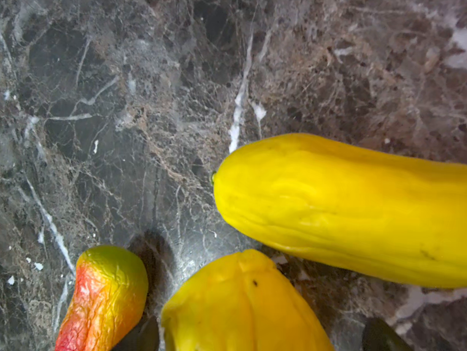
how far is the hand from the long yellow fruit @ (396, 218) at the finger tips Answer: Distance is 6.1 cm.
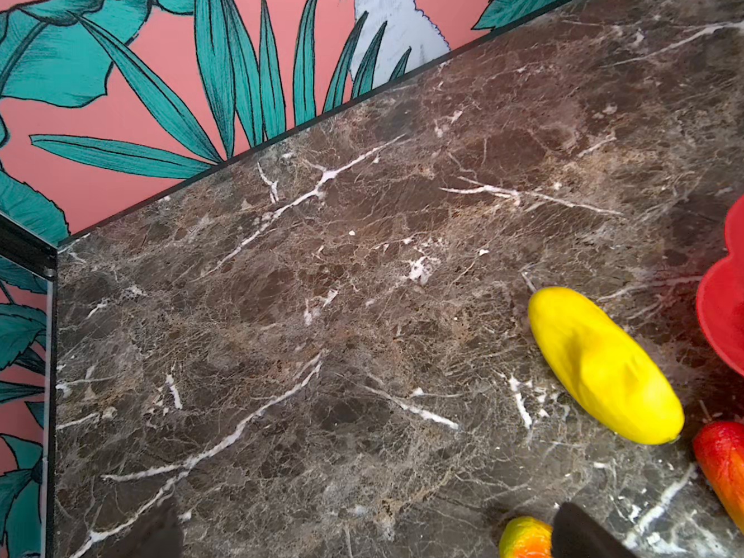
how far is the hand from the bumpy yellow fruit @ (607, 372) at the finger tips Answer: Distance is 22.4 cm.
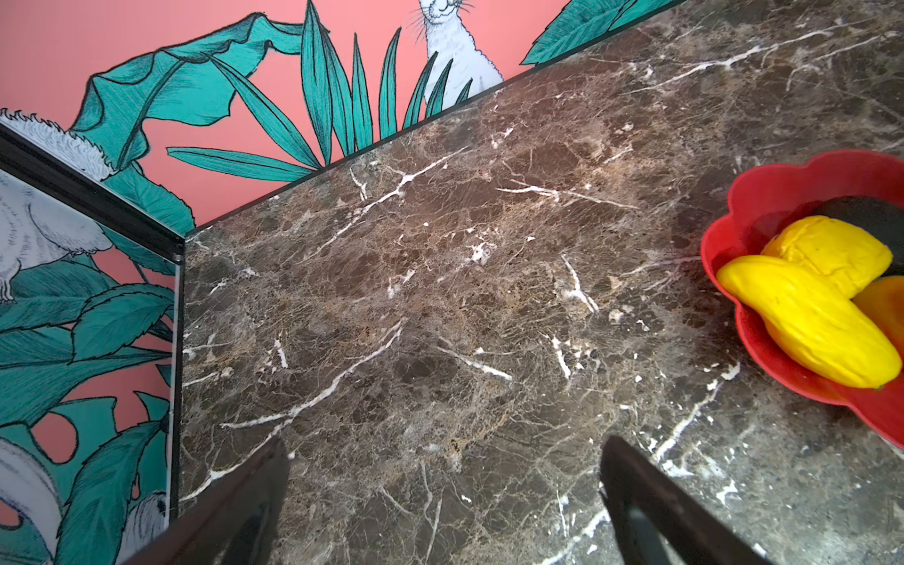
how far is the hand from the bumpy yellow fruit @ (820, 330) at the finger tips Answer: Distance is 29.8 cm.
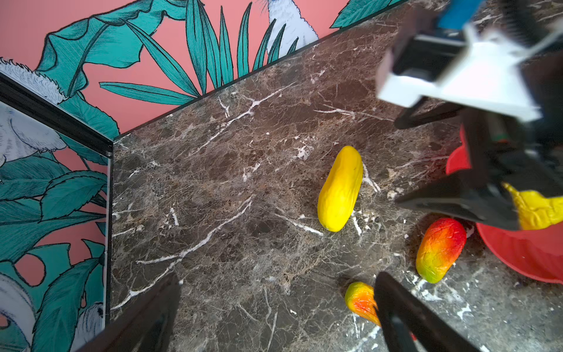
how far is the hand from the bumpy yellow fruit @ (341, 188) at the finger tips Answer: Distance is 20.3 cm.
